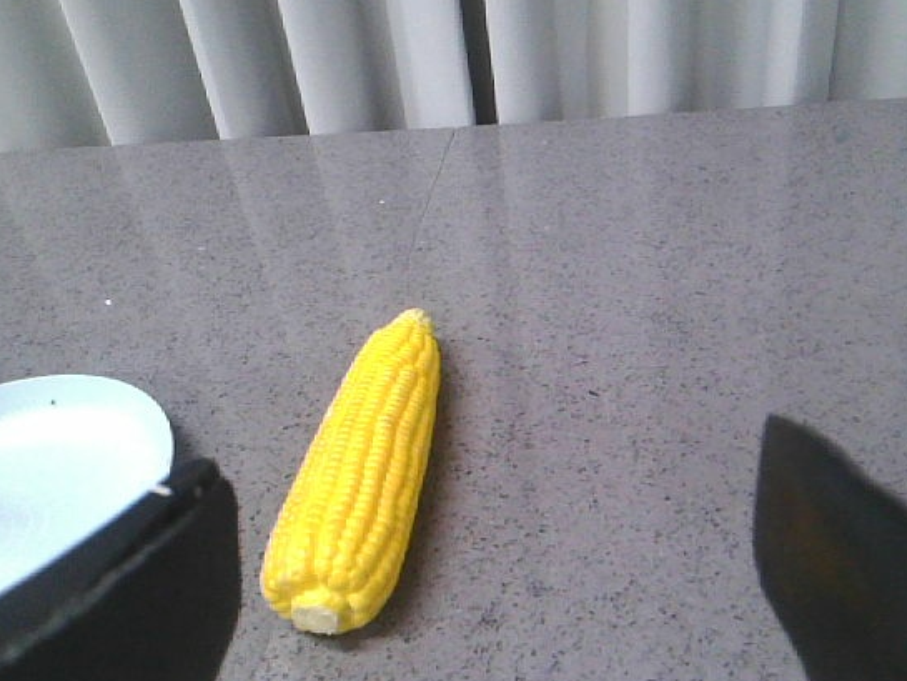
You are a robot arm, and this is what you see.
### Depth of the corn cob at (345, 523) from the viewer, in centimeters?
It's about 30.3cm away.

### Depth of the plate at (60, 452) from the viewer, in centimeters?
It's about 41.8cm away.

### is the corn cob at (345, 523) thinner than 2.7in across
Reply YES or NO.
YES

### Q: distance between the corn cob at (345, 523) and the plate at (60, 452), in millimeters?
Best guess: 200mm.

